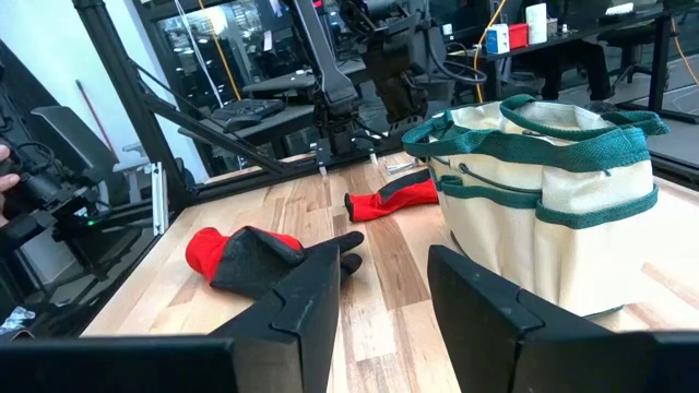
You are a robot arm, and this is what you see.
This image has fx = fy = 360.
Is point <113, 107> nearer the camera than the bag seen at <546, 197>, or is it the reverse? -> bag seen at <546, 197>
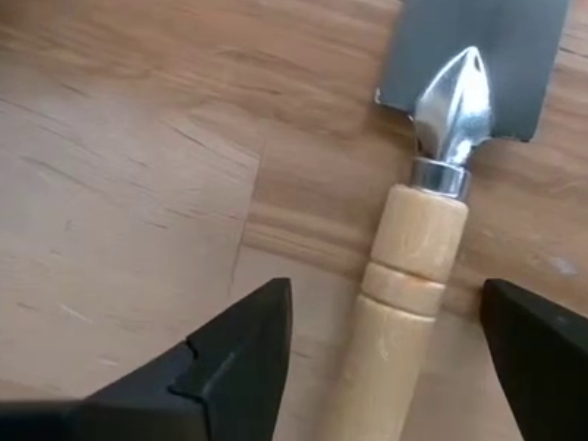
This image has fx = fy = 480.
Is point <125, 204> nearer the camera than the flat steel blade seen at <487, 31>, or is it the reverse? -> flat steel blade seen at <487, 31>
